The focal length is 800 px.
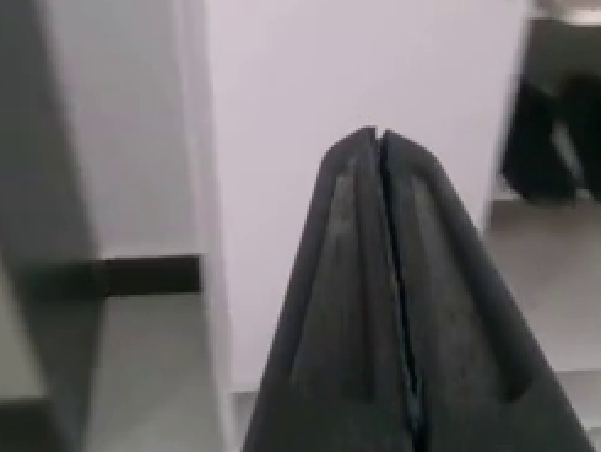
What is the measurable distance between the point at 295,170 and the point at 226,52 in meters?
0.12

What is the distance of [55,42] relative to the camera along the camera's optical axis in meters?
0.88

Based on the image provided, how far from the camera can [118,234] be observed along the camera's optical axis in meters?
1.08

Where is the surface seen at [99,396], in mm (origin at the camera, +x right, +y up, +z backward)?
(-252, -212, -1024)

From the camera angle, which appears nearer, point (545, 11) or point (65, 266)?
point (545, 11)

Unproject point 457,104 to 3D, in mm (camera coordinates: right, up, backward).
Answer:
(121, 95, -627)

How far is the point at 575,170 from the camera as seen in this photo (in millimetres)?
826

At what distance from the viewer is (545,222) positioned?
104.8 cm

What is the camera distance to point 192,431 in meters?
1.00

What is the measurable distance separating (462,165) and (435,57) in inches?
4.36

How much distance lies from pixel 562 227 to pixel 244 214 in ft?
1.73

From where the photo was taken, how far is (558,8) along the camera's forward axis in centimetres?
63.2

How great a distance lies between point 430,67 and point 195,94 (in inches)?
6.92

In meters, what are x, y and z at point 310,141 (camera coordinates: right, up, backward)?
(0.007, 0.067, -0.637)

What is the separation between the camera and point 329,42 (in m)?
0.58

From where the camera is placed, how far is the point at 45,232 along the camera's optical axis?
0.84 metres

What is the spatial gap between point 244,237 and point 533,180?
0.30 metres

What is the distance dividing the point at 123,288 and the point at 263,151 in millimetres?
555

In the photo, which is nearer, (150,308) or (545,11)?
(545,11)

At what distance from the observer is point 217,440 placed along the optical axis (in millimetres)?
991
